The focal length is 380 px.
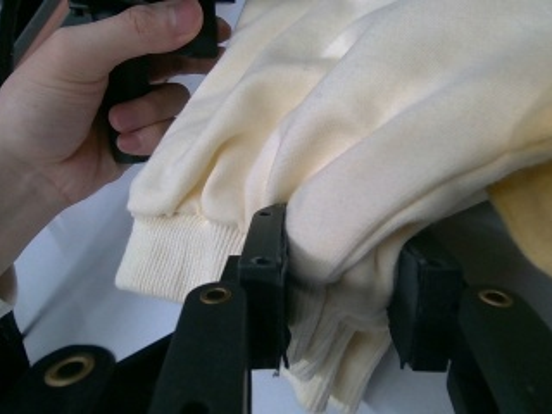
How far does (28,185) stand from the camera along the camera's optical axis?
8.10 inches

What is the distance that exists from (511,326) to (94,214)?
0.334 m

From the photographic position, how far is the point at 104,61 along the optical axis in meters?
0.174

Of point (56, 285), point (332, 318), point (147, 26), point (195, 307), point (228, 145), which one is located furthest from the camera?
point (56, 285)

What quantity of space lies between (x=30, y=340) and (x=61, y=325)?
0.145 feet

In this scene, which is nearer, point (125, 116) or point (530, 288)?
point (530, 288)

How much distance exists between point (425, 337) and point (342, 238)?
0.026 metres

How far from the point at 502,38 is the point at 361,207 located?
4.4 centimetres

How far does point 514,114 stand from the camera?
0.063 metres

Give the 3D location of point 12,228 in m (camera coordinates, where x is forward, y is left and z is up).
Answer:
(0.214, 0.145, -0.012)

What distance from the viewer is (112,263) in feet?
0.901

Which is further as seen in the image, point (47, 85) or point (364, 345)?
point (47, 85)

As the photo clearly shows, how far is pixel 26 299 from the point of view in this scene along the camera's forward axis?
1.116 feet

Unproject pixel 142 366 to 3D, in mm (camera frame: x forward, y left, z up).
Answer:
(63, 22, -27)

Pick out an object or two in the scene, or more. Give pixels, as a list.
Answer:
- ribbed cuff (181, 250)

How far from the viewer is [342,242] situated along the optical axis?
0.257ft

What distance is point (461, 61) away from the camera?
0.074 metres

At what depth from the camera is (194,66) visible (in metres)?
0.217
